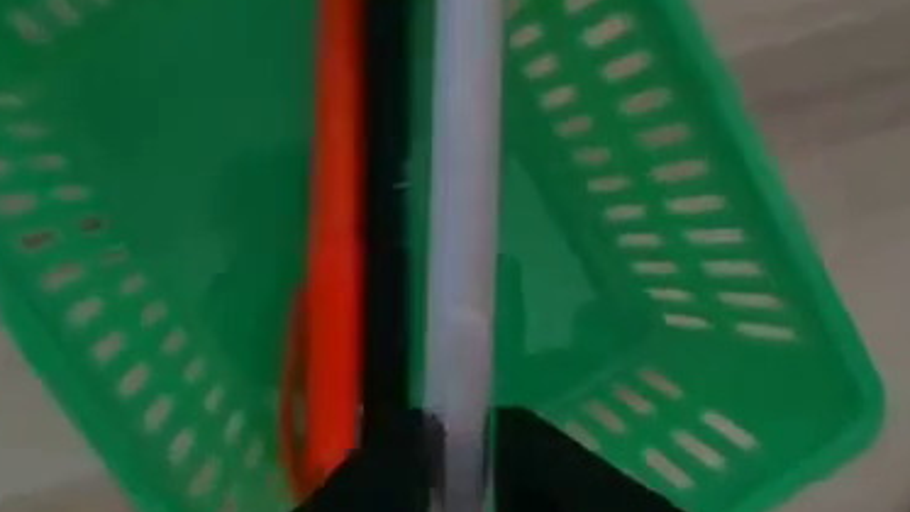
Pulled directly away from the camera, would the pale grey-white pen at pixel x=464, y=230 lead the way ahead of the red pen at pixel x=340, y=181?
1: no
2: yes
1
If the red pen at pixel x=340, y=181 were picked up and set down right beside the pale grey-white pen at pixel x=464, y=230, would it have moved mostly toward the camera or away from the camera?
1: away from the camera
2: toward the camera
2
